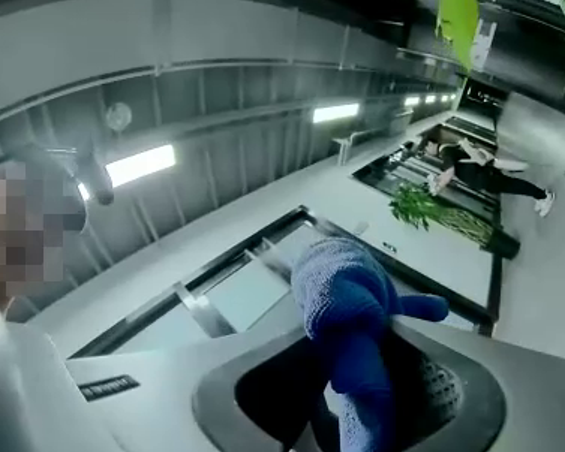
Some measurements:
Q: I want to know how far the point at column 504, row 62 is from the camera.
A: approx. 1.60 m
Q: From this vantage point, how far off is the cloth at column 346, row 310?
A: approx. 0.08 m
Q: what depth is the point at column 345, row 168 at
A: approx. 4.11 m
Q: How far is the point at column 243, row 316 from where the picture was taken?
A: approx. 2.28 m
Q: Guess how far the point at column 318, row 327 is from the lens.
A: approx. 0.08 m
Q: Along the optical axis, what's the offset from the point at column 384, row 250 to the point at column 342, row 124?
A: approx. 1.47 m
